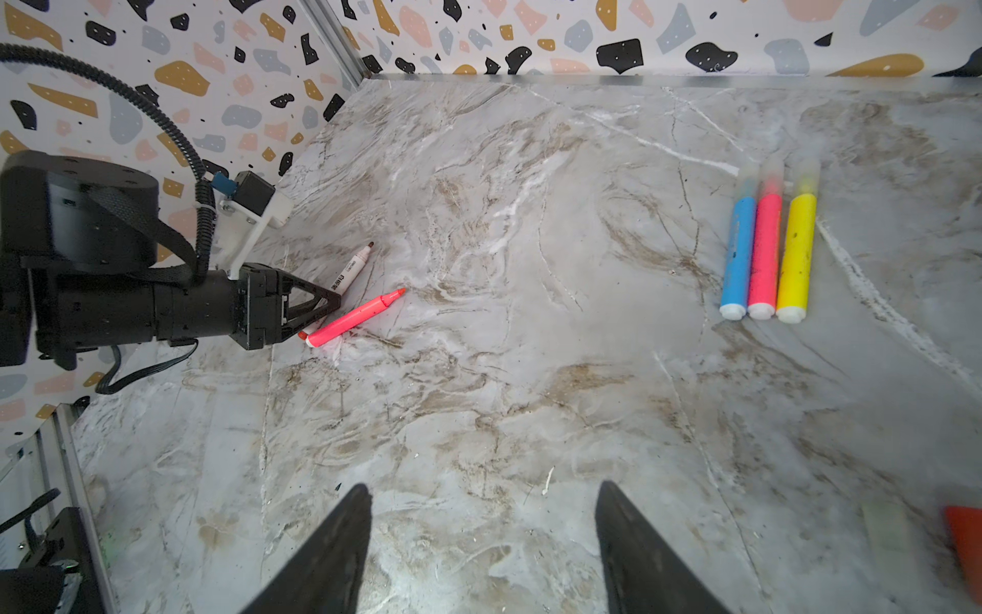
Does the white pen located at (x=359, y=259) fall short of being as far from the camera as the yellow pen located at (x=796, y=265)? No
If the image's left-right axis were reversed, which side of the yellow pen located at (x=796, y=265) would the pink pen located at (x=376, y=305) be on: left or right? Right
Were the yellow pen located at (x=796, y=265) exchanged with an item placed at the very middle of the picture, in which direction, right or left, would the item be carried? Right
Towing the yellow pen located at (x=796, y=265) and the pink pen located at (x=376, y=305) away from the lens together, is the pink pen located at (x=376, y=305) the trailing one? No
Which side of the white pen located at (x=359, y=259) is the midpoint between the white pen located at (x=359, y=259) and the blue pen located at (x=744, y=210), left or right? Right
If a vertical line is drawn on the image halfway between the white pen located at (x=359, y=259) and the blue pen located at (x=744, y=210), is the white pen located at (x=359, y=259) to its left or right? Left
